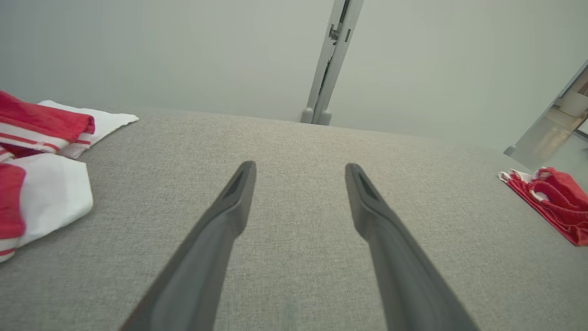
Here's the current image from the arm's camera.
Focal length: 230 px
the point at column 138, row 239 depth value (inches) = 6.8
the grey partition post near column 330, row 60 → the point at column 239, row 71 length (inches) = 11.2
depth to the point at column 290, row 283 (inches) = 6.8
less depth (the grey partition post near column 330, row 60 vs the point at column 116, row 296) = point at column 116, row 296
larger camera distance the point at column 239, row 71 or the point at column 225, row 172 = point at column 239, row 71
farther from lens, the point at column 318, row 120 or the point at column 159, row 86 = point at column 318, row 120
